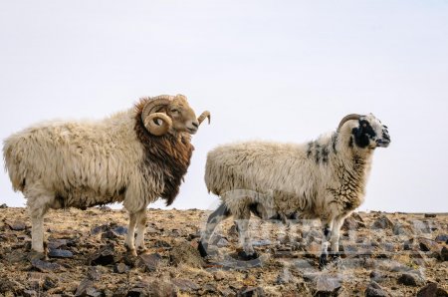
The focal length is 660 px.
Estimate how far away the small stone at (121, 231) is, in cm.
1514.1
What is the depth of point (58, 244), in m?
13.191
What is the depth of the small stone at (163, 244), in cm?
1403.9
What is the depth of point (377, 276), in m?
11.336
